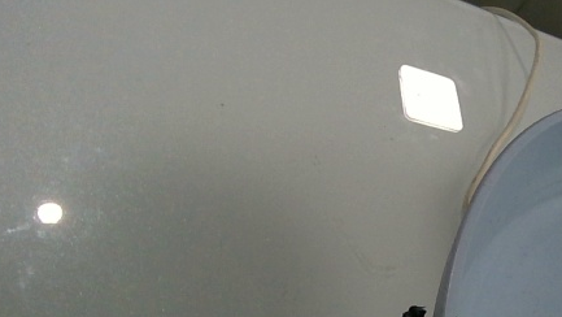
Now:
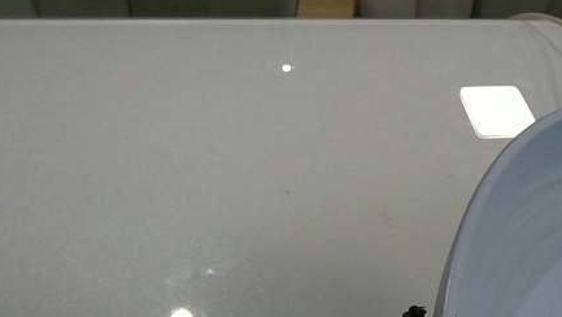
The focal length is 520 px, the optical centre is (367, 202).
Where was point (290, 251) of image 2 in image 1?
[209, 165]
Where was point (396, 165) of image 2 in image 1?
[338, 112]
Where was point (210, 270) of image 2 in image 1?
[114, 161]
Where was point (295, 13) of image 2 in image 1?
out of view
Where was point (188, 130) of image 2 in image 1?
[127, 5]
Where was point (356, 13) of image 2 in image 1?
out of view
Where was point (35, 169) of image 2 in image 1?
out of view
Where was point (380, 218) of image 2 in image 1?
[310, 160]
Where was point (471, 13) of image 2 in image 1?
out of view
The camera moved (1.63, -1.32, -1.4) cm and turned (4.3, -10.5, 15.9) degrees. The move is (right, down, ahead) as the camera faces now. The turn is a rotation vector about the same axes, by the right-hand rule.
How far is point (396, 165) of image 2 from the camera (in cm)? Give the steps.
Same point in image 1: (338, 112)
Lens distortion: small
Without the rotation = (338, 112) rotated by (-4.3, 10.5, -15.9) degrees = (414, 149)
Disparity in x = 414 − 396 = 18 px
Pixels from centre = 414 − 367 = 47 px
Depth = (focal length × move right − pixels from centre × move ahead) ÷ disparity = (520 × 1.63 − 47 × (-1.4)) ÷ 18 = (847.6 − (-65.8)) ÷ 18 = 913.4 ÷ 18 = 50.7 cm
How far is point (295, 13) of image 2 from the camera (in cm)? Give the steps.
Same point in image 1: out of view, so can't triangulate
Depth ≈ 69.7 cm
